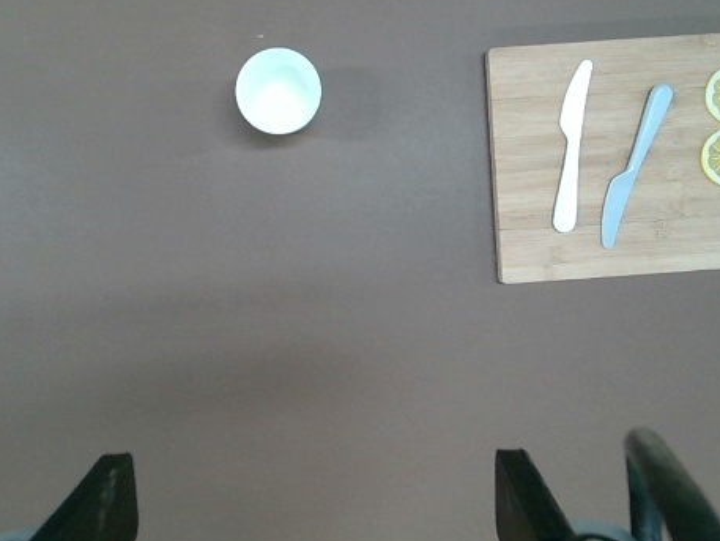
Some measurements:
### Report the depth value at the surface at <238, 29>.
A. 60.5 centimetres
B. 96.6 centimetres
A

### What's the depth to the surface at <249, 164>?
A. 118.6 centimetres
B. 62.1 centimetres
B

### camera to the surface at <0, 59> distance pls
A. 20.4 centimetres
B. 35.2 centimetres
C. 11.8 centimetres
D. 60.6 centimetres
D

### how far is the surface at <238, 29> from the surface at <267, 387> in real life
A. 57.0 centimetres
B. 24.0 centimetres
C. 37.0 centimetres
C

